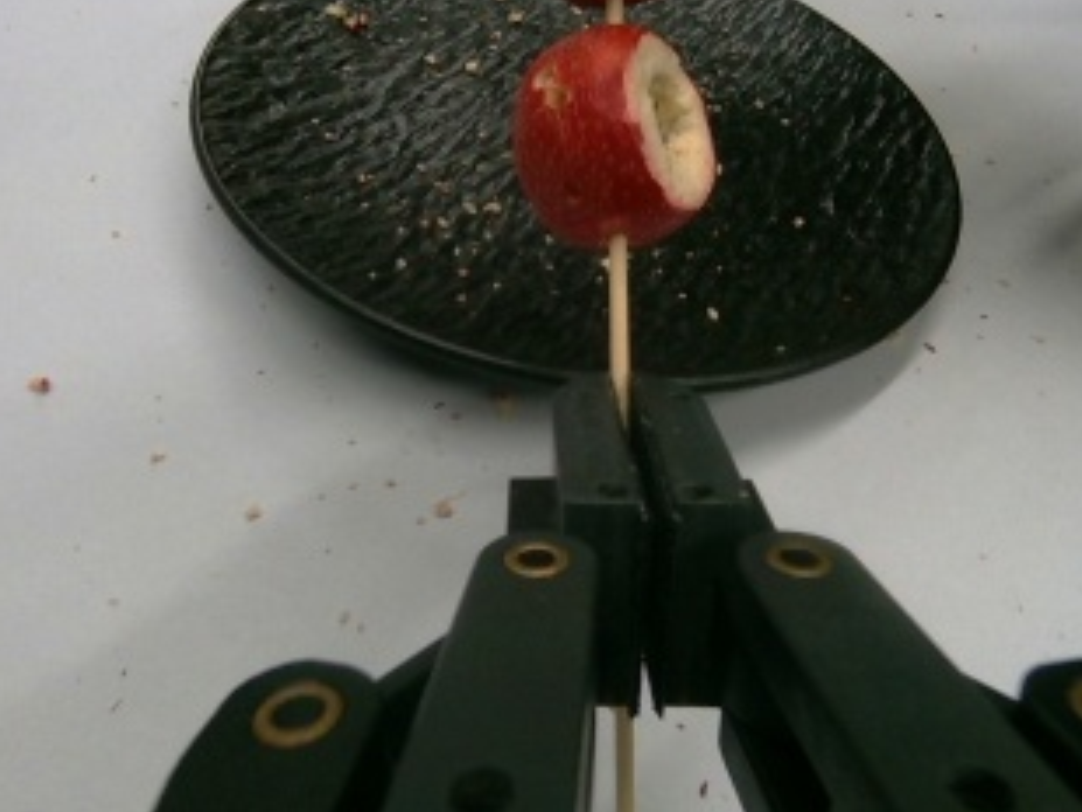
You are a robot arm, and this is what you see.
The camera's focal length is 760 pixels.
> If the image centre were the origin and the x-axis pointed left, would the dark round plate at (348, 110)'s x value be positive or negative?
positive
> If the camera panned left, would the dark round plate at (348, 110)'s distance from the centre of the view grow?
no
